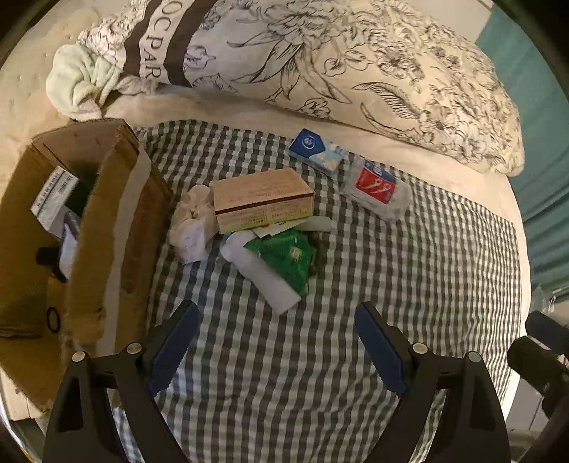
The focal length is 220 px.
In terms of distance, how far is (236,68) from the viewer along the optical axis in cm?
23.7

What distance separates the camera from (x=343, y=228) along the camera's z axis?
0.272m

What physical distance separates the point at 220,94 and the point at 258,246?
31.0 centimetres

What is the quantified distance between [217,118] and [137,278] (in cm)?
27.1

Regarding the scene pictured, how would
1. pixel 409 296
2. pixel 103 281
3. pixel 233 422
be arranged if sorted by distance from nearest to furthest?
pixel 103 281 → pixel 233 422 → pixel 409 296

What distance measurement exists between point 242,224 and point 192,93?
315mm

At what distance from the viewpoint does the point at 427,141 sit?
0.290m

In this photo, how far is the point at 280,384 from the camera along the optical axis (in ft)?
0.681

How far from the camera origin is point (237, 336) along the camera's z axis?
21.9cm

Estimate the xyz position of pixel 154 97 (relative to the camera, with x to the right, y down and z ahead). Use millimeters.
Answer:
(-259, -291, 318)

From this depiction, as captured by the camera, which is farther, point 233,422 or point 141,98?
point 141,98

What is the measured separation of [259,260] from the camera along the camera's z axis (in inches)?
8.58

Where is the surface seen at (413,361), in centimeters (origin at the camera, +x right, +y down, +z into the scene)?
(5.0, 4.5, 6.2)

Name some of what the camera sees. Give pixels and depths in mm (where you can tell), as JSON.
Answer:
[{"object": "red label", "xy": [378, 187], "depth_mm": 250}, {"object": "green packet", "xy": [288, 261], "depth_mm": 217}, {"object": "cardboard box", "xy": [117, 228], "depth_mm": 146}, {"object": "checked cloth", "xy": [408, 285], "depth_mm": 259}, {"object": "white block", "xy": [263, 278], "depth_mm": 219}, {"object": "barcode label", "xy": [53, 194]}]

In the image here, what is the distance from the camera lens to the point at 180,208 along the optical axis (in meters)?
0.221

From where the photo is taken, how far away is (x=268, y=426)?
0.615ft

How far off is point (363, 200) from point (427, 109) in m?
0.204
